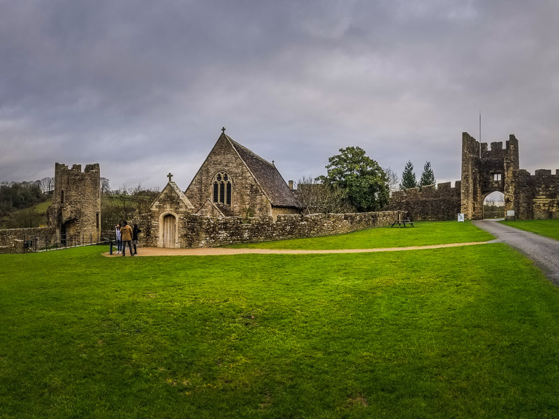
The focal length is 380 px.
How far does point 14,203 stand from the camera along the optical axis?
68938mm

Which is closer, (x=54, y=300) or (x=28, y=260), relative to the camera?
(x=54, y=300)

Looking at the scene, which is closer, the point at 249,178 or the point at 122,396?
the point at 122,396

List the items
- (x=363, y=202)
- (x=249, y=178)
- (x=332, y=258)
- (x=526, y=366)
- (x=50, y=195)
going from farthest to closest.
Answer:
(x=50, y=195) > (x=363, y=202) > (x=249, y=178) > (x=332, y=258) > (x=526, y=366)

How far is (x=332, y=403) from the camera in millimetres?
6188

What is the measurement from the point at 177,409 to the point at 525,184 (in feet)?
149

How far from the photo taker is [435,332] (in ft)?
26.2

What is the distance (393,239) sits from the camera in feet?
75.4

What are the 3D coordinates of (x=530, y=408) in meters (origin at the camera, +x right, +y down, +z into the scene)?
(3.69, 2.94, 5.57)

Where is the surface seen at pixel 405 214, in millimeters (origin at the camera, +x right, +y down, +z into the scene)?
(16150, 582, 48438)

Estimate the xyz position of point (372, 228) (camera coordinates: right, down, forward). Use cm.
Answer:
(790, 164, 3228)

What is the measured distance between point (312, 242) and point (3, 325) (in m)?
16.5

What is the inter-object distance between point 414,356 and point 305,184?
47.5 m

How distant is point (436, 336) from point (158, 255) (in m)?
14.1

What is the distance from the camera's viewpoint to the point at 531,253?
1432 cm

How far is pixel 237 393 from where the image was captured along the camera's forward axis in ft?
21.6

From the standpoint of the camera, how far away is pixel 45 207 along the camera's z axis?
6862 centimetres

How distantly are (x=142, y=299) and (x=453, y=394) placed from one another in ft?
26.7

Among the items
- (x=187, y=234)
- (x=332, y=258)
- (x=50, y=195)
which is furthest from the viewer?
(x=50, y=195)

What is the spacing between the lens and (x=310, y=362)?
735 cm

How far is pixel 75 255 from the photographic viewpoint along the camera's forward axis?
18.9 m

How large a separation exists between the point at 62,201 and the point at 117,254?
29.1m

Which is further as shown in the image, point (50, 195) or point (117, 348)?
point (50, 195)
